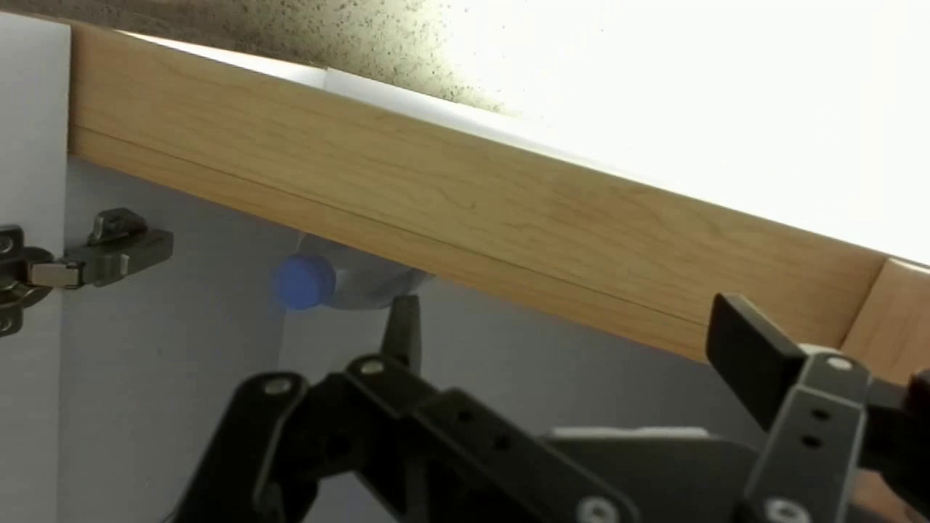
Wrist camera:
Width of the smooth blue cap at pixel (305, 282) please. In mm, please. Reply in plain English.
A gripper closing on the smooth blue cap at pixel (305, 282) needs an opening of about 33 mm.

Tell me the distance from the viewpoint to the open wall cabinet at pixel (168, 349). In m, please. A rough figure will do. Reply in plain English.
The z-distance from the camera to the open wall cabinet at pixel (168, 349) is 0.42 m.

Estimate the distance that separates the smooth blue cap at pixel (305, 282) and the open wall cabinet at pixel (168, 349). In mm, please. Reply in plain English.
The direct distance between the smooth blue cap at pixel (305, 282) and the open wall cabinet at pixel (168, 349) works out to 202 mm.

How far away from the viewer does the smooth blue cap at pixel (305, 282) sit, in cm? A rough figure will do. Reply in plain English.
The estimated depth of the smooth blue cap at pixel (305, 282) from the camera is 30 cm.

